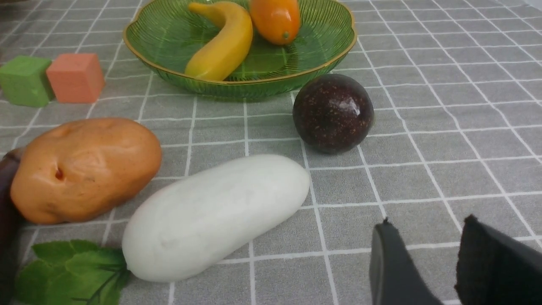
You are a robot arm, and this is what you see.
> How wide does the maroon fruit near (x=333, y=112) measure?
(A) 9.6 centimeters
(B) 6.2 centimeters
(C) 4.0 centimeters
(B) 6.2 centimeters
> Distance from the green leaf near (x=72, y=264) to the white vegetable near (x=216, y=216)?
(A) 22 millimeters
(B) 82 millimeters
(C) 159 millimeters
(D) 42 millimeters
(B) 82 millimeters
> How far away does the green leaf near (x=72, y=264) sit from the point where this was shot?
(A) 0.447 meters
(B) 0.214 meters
(B) 0.214 meters
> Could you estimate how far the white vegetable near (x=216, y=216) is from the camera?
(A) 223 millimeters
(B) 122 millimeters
(A) 223 millimeters
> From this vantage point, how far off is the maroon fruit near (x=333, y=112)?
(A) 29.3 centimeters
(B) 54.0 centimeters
(A) 29.3 centimeters
